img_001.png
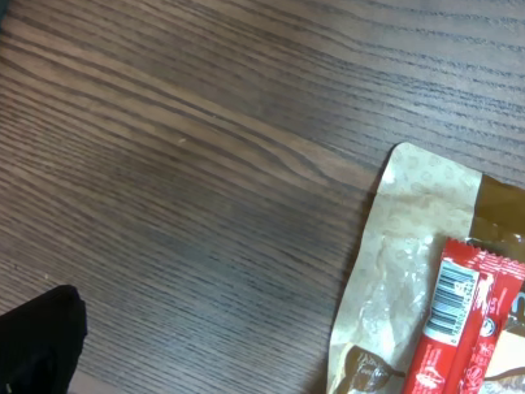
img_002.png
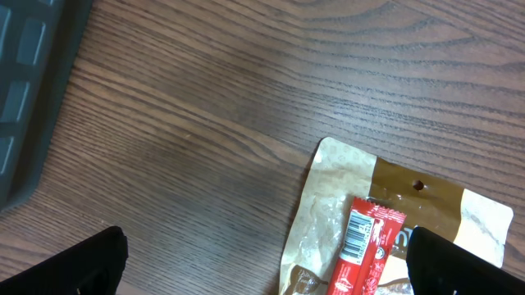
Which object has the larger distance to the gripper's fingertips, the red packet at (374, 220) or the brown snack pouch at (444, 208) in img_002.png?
The brown snack pouch
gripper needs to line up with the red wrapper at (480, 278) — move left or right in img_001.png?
Right
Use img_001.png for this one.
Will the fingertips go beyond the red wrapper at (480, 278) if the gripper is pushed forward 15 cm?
Yep
